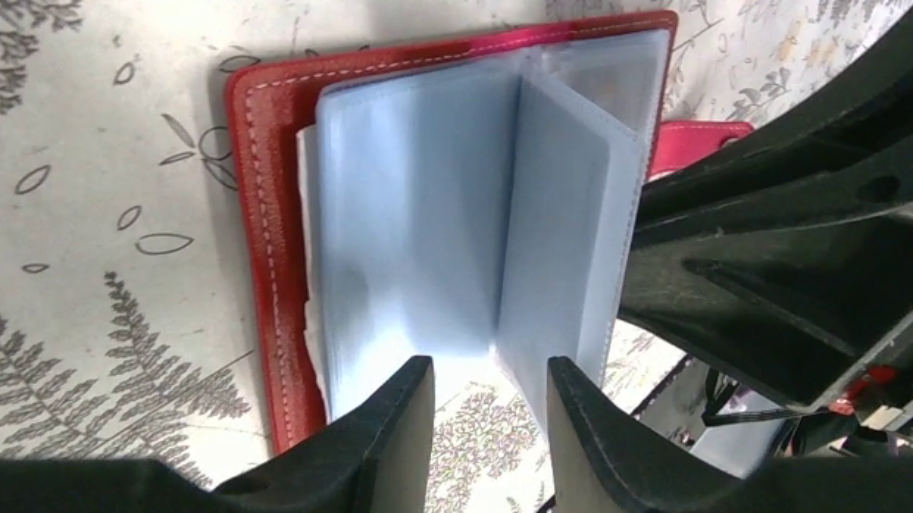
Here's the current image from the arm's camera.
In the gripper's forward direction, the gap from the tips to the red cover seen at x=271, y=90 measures 19mm.
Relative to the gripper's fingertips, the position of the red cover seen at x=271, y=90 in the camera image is higher.
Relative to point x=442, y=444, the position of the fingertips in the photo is higher.
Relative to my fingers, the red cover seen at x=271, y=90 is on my left.
